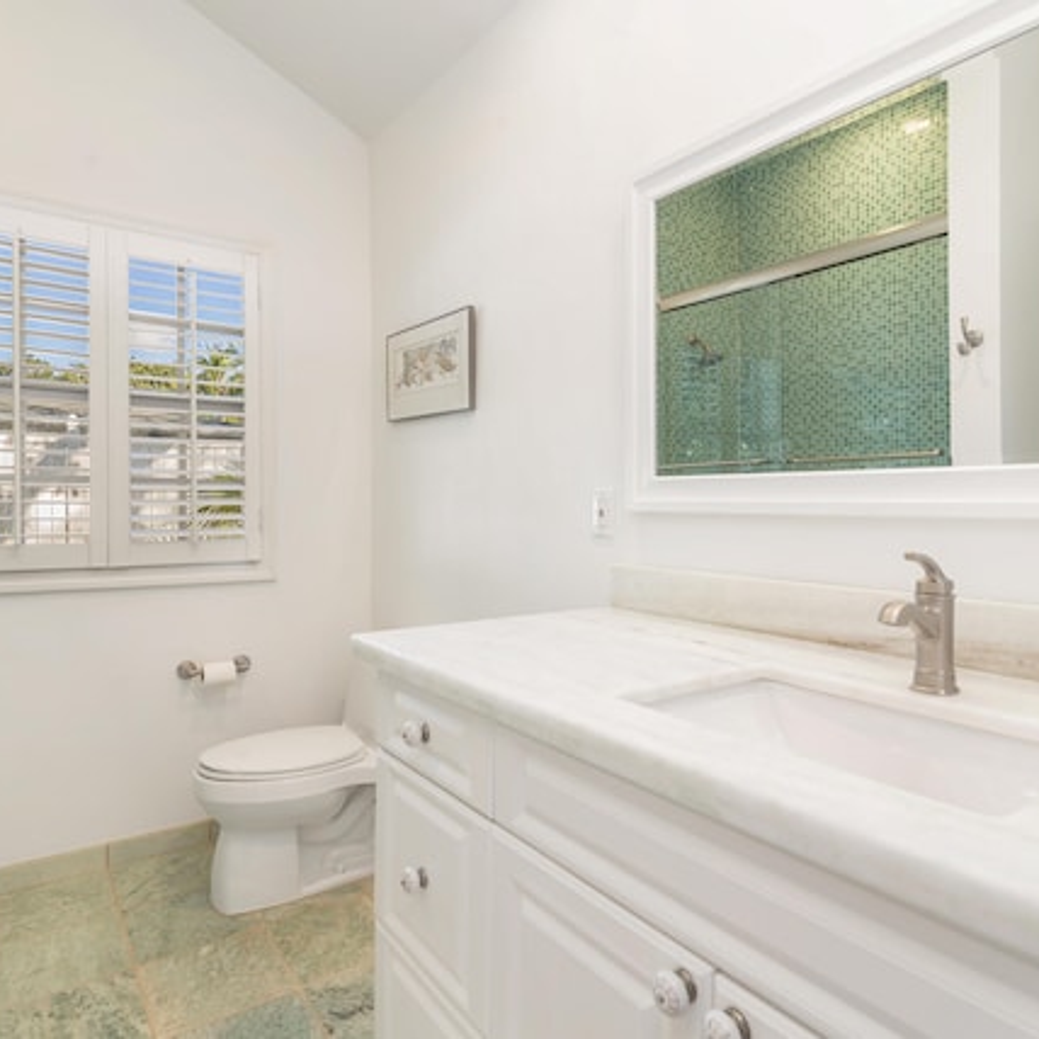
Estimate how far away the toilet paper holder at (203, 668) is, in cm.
237.6
